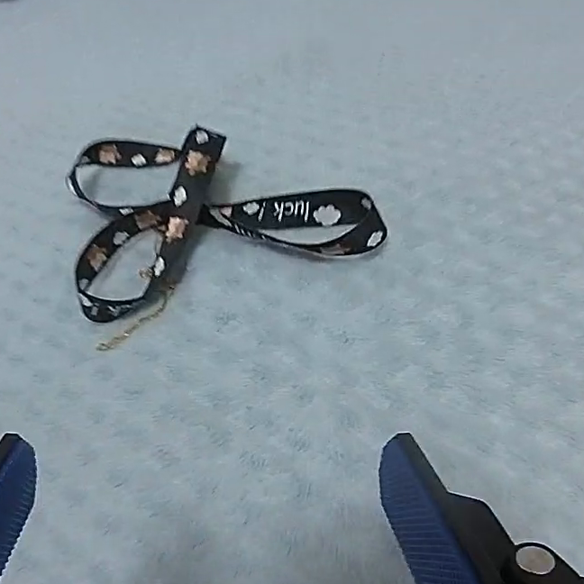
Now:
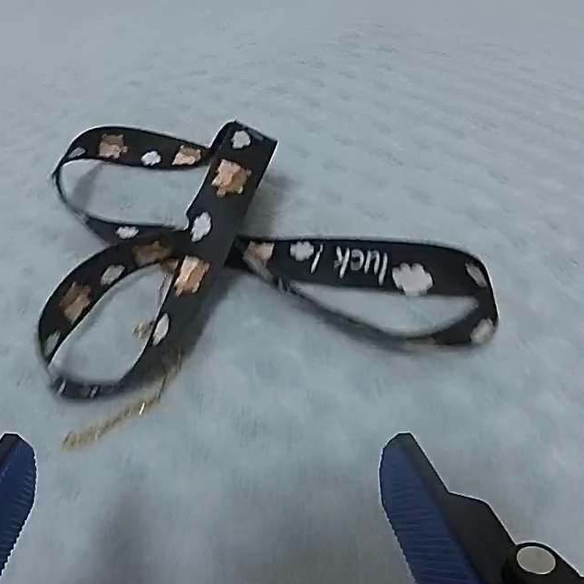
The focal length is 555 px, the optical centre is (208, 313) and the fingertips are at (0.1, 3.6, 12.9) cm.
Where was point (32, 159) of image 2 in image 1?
[45, 173]
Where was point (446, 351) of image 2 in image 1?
[351, 257]
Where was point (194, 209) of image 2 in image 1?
[173, 188]
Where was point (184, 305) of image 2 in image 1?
[173, 248]
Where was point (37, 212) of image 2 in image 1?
[56, 208]
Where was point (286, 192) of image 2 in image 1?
[238, 172]
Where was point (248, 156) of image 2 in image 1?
[207, 148]
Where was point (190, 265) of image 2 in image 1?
[175, 222]
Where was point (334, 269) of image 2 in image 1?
[274, 216]
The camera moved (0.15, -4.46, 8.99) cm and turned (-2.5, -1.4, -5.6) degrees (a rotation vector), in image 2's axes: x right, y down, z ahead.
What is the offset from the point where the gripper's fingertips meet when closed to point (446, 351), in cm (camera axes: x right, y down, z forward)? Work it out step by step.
In image 1: (351, 257)
Lens distortion: large, but it mostly cancels out here
With the camera's turn undone = (351, 257) rotated by (2.5, 1.4, 5.6) degrees = (372, 247)
Disparity in y = 247 - 351 = -104 px
Pixels from centre = 247 - 313 = -66 px
Depth = (focal length * move down - pixels from centre * move ahead) / disparity = (555 * (-4.46) - (-66) * 8.99) / (-104) = (-2475.3 - (-593.34)) / (-104) = -1881.96 / (-104) = 18.1 cm
Right of the camera ≈ 8.4 cm
Down from the camera ≈ 1.3 cm
Offset = (right, down, depth) - fingertips = (8.4, 1.3, 18.1) - (0.1, 3.6, 12.9) = (8.3, -2.3, 5.2) cm
Between the fingers? no
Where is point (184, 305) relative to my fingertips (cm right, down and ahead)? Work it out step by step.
In image 1: (173, 248)
Lens distortion: small
With the camera's turn undone = (173, 248) rotated by (2.5, 1.4, 5.6) degrees = (194, 221)
Disparity in y = 221 - 305 = -84 px
Pixels from centre = 221 - 313 = -92 px
Depth = (focal length * move down - pixels from centre * move ahead) / disparity = (555 * (-4.46) - (-92) * 8.99) / (-84) = (-2475.3 - (-827.08)) / (-84) = -1648.22 / (-84) = 19.6 cm
Right of the camera = (x - centre x) * depth / focal length = (184 - 208) * 19.6 / 555 = -0.8 cm
Down from the camera = (y - centre y) * depth / focal length = (305 - 313) * 19.6 / 555 = -0.3 cm
Offset = (right, down, depth) - fingertips = (-0.8, -0.3, 19.6) - (0.1, 3.6, 12.9) = (-0.9, -3.9, 6.7) cm
Between the fingers? no
